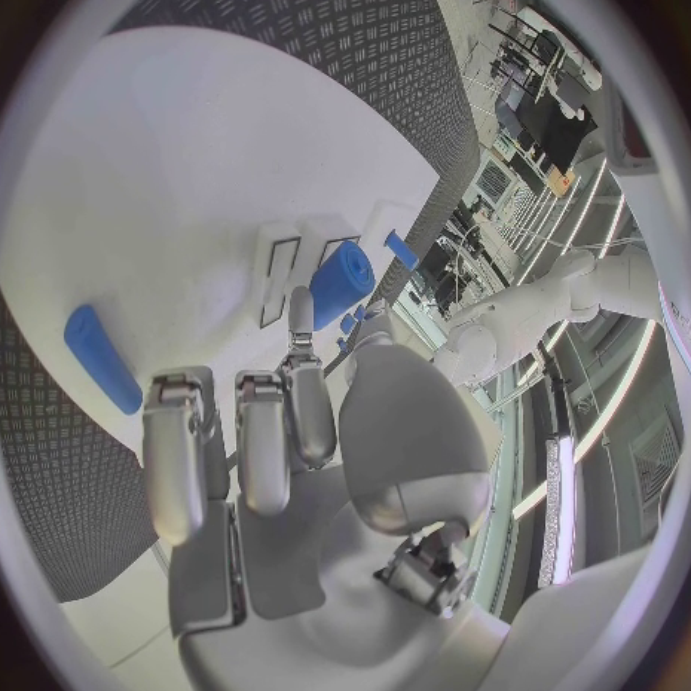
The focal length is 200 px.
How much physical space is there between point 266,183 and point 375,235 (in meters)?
0.147

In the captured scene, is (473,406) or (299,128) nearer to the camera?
(299,128)

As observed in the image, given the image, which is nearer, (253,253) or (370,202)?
(253,253)

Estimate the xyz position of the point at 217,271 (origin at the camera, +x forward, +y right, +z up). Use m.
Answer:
(0.087, -0.065, 0.030)

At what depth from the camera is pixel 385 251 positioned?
0.872 ft

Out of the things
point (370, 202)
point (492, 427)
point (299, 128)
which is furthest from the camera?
point (492, 427)

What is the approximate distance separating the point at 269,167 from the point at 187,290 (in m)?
0.061

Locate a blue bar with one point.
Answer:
[103,357]

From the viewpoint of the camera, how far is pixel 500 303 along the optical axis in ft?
0.968

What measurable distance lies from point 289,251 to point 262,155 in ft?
0.145

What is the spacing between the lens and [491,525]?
4.730 feet

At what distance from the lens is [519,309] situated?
27.5 centimetres

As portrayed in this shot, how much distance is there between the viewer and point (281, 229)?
0.325ft

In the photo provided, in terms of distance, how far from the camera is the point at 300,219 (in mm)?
111

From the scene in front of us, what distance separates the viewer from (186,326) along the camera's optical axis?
0.089m

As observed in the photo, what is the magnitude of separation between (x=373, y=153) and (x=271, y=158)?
0.084m

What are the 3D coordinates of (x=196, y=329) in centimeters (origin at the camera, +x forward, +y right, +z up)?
(9.7, -8.6, 0.8)

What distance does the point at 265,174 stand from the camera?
0.075 meters
